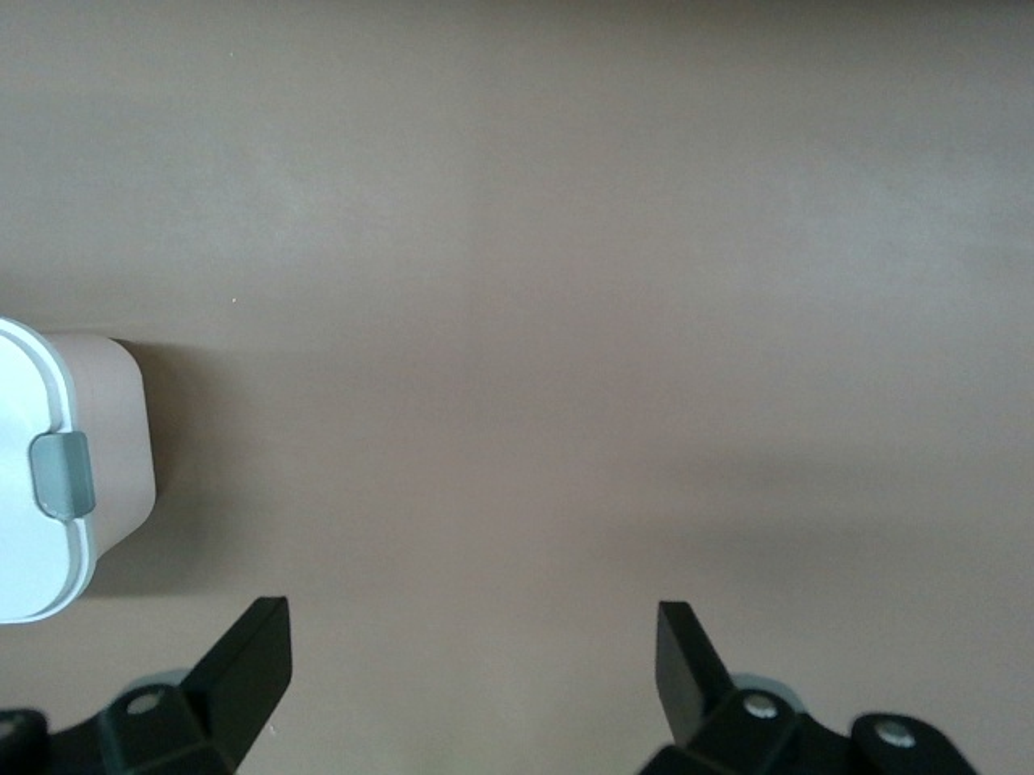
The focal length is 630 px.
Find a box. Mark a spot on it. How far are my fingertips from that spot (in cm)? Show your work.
Where the fingertips would meet: pixel (479, 617), depth ≈ 16.4 cm
Box: pixel (49, 486), depth ≈ 46.0 cm
Ahead = object depth − fingertip depth = 46.0 − 16.4 = 29.6 cm
Right of the fingertips ≈ -33.9 cm
Down from the fingertips ≈ 1.2 cm
Total distance = √(ahead² + right² + down²) = √(29.6² + (-33.9)² + 1.2²) = 45.0 cm
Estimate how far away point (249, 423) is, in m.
0.61
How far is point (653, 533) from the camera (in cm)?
62.2
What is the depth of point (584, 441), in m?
0.61
